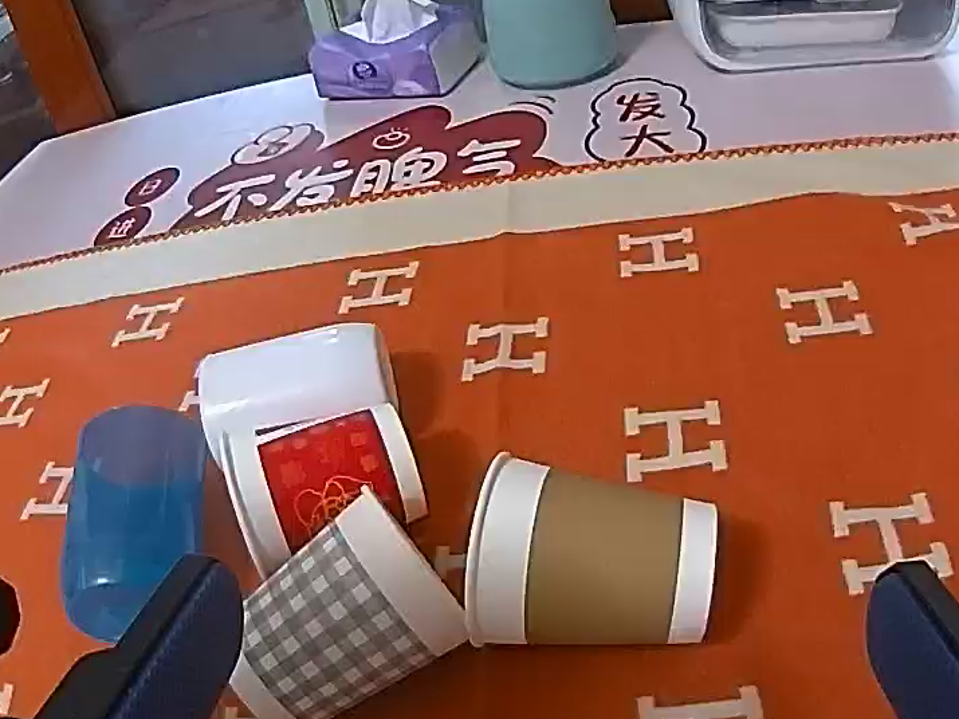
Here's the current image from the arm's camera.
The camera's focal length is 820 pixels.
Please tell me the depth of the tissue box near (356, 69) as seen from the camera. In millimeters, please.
Estimated at 728 mm.
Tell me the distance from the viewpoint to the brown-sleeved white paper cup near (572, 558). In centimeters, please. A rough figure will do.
I'd say 28 cm.
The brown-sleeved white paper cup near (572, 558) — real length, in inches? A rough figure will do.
It measures roughly 3 in.
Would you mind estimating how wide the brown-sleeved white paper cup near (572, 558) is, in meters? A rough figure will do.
0.06 m
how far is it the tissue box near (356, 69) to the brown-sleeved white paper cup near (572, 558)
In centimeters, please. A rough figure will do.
They're about 59 cm apart.
